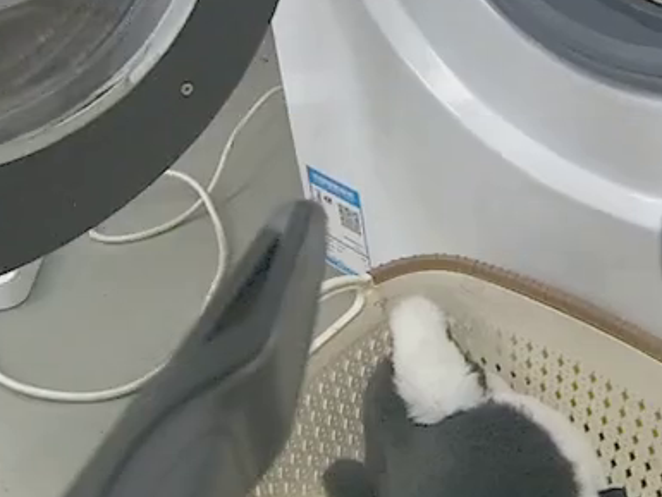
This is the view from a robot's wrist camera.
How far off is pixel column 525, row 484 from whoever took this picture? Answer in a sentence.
I'd say 49.0 cm.

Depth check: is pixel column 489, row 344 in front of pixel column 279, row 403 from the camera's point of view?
no

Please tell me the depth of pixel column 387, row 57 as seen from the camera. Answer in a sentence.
The camera is 58.1 cm from pixel column 387, row 57.

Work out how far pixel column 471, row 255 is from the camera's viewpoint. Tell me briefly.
Estimated at 62.5 cm.

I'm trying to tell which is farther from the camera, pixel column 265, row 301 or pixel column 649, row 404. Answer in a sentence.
It's pixel column 649, row 404.

